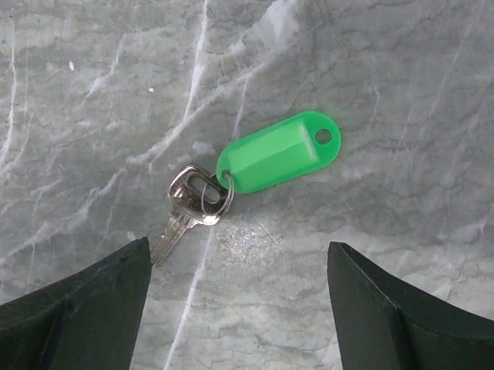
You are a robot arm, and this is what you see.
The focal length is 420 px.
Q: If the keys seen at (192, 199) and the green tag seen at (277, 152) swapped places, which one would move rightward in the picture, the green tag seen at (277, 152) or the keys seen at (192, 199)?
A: the keys
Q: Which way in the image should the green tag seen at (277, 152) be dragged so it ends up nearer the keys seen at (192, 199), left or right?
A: left
